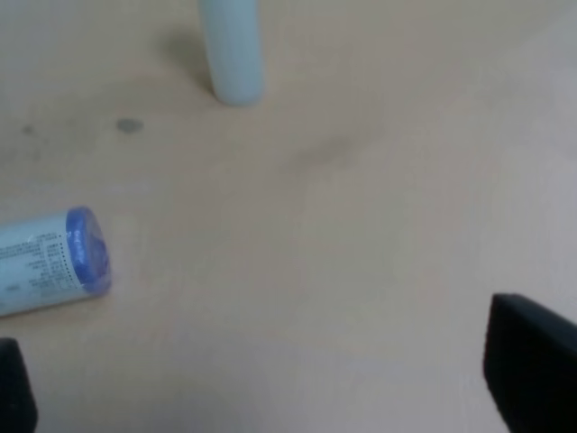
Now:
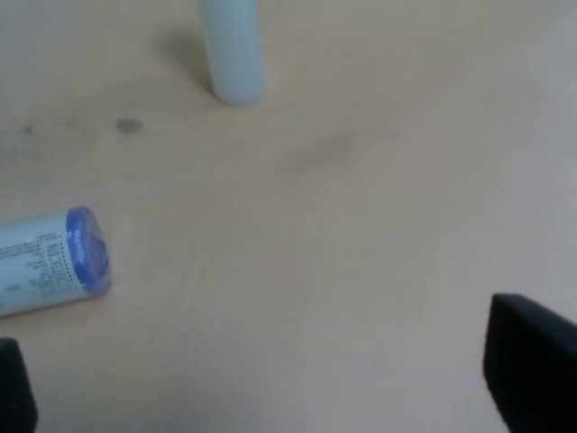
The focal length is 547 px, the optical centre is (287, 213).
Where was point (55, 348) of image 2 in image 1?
[56, 352]
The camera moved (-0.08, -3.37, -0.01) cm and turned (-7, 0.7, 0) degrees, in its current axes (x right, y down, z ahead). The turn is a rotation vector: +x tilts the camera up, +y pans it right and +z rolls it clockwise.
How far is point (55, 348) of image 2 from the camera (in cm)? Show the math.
In image 1: (56, 352)
Lens distortion: small
Without the rotation = (56, 352) rotated by (7, -0.7, 0) degrees = (54, 283)
Disparity in y = 283 - 348 = -65 px
Pixels from centre = 283 - 213 = 70 px
Depth = (focal length * move down - pixels from centre * move ahead) / disparity = (547 * (-3.37) - 70 * (-0.01)) / (-65) = (-1843.39 - (-0.7)) / (-65) = -1842.69 / (-65) = 28.3 cm
